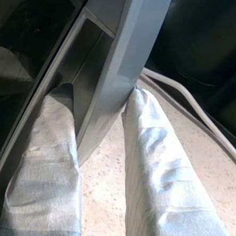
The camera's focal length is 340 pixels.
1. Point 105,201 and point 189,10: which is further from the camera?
Point 189,10
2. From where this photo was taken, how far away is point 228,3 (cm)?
37.8 cm
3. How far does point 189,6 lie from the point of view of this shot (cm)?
41.0 cm
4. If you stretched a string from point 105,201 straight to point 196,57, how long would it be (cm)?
20.9 cm
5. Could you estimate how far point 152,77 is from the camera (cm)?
43.5 cm
